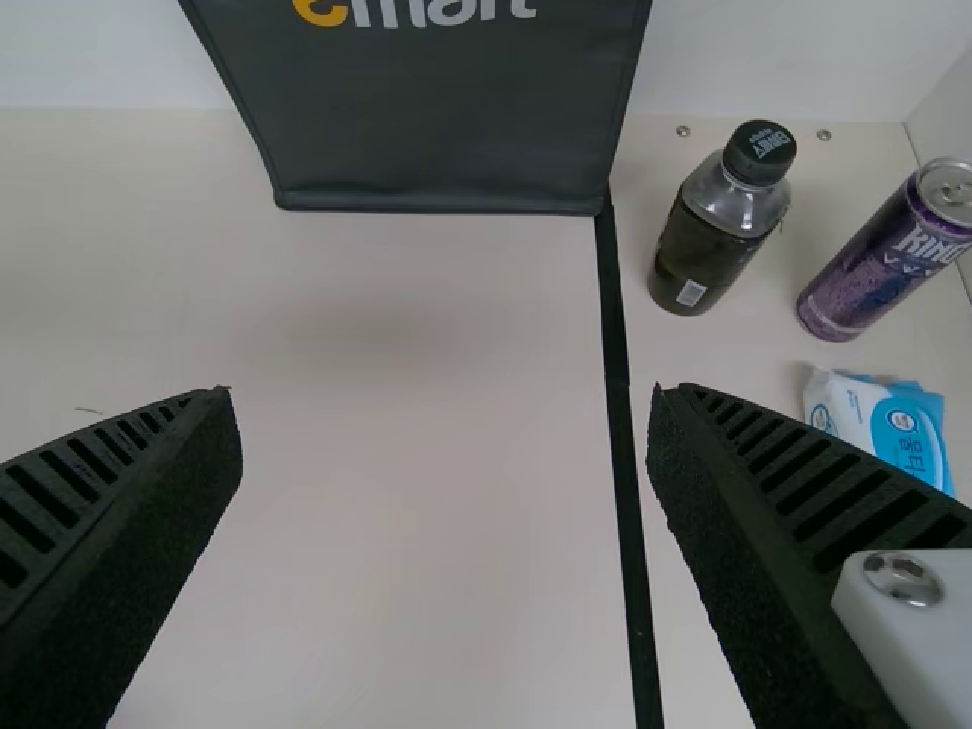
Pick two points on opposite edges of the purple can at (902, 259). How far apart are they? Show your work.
True size: about 5.5 cm
Endpoints: (866, 223), (924, 281)
Size in the image = sqrt((924 - 866)^2 + (281 - 223)^2) = 82 px
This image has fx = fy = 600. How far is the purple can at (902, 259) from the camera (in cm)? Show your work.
Depth = focal length * true size / size in the image = 600 * 5.5 / 82 = 40.2 cm
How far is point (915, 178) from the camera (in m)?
0.37
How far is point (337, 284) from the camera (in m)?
0.51
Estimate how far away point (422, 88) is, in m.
0.43
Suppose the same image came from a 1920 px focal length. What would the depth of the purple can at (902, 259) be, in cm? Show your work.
Depth = focal length * true size / size in the image = 1920 * 5.5 / 82 = 128.8 cm
